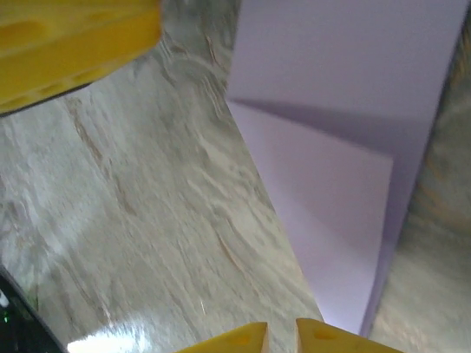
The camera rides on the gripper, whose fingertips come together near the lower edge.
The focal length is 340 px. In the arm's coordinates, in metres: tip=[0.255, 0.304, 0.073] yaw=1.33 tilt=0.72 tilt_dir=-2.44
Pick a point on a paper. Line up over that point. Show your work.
Paper: pixel (336, 81)
Spot straight below the gripper: (361, 287)
Offset right in the image ≈ -0.008 m
Offset up in the image ≈ 0.084 m
Image right, in the arm's axes = (cos(yaw), sin(yaw)) = (cos(1.33), sin(1.33)) = (0.238, 0.971)
Image up, in the arm's axes = (-sin(yaw), cos(yaw)) = (-0.971, 0.238)
Move = offset right × image right + offset up × image up = -0.008 × (0.238, 0.971) + 0.084 × (-0.971, 0.238) = (-0.083, 0.012) m
New position = tip + move = (0.255, 0.304) + (-0.083, 0.012) = (0.172, 0.316) m
Distance to move = √((-0.083)² + 0.012²) = 0.084 m
Lined up already (within 0.02 m)? 0.084 ≥ 0.02, so no
